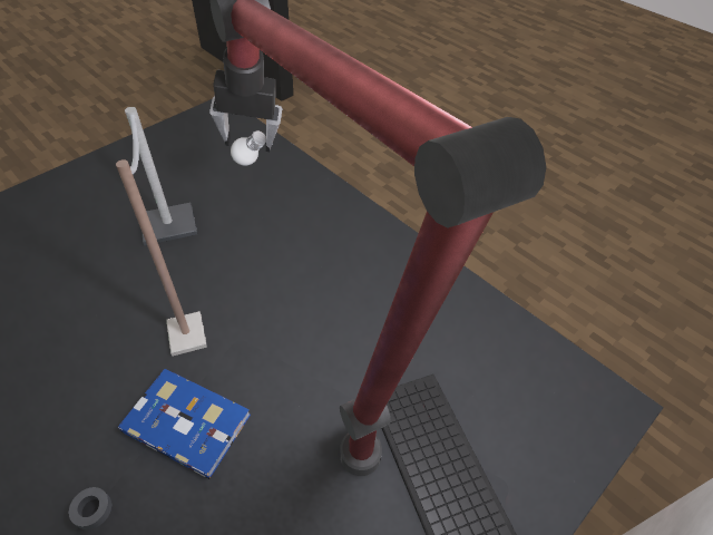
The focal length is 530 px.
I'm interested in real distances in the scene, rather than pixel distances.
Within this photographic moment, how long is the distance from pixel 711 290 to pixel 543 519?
195.5cm

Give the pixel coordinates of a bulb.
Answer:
(247, 148)

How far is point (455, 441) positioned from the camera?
903 millimetres

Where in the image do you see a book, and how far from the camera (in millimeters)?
(185, 422), 903 millimeters

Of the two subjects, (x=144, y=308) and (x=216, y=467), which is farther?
(x=144, y=308)

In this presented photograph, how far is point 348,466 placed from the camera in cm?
85.9

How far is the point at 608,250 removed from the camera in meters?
2.458

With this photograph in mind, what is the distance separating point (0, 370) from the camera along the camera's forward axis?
97.6cm

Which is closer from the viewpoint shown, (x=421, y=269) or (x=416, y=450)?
(x=421, y=269)

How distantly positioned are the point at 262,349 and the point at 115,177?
2.154 ft

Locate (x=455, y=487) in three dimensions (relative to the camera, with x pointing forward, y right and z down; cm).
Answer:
(85.7, 15.9, 35.5)

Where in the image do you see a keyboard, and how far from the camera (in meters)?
(440, 464), 0.881 meters

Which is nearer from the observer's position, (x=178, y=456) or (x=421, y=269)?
(x=421, y=269)

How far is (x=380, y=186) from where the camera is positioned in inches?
105.96

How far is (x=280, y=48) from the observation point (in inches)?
19.53

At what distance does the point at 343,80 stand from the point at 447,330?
0.740 m

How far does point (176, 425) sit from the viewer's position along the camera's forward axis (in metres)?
0.900

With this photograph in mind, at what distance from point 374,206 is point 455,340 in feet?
1.345

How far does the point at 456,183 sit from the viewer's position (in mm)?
296

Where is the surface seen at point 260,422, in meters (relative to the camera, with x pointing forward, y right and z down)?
(0.929, -0.170, 0.274)
